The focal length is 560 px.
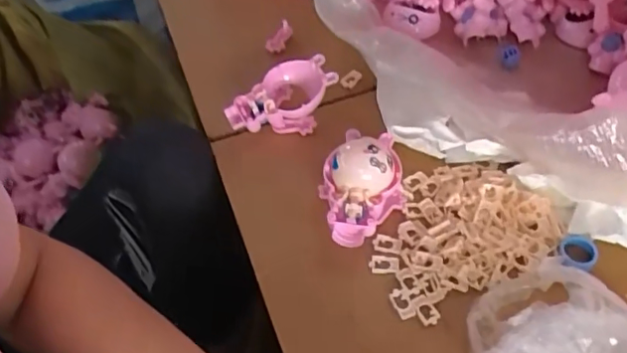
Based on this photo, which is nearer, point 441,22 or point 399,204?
point 399,204

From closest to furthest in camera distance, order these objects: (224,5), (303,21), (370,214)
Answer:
(370,214), (303,21), (224,5)

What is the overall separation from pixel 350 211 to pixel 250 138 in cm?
14.9

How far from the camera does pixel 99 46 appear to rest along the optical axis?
0.891 meters

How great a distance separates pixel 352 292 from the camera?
419 mm

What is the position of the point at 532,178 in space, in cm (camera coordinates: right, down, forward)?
(17.0, 0.2, 43.5)

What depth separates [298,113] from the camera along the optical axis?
0.507 m

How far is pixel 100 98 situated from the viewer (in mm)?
827

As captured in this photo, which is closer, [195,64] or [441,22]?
[441,22]

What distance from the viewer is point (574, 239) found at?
0.420 meters

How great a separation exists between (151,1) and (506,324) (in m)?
1.104

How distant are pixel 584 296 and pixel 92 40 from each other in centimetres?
81.5

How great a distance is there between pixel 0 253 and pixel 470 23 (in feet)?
1.533

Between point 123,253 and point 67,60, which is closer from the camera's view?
point 123,253

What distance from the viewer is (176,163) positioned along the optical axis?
1.586ft

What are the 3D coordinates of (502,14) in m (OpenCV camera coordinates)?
(0.193, -0.165, 0.572)

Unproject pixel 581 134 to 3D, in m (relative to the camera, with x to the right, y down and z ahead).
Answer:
(0.181, -0.028, 0.380)

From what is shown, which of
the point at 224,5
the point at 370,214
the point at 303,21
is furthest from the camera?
the point at 224,5

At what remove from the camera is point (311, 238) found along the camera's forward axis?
463mm

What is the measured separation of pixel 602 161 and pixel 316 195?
0.712 ft

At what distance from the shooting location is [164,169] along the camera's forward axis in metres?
0.476

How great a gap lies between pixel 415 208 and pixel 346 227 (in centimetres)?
6.9

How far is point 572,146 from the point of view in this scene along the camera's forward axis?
38.2 cm
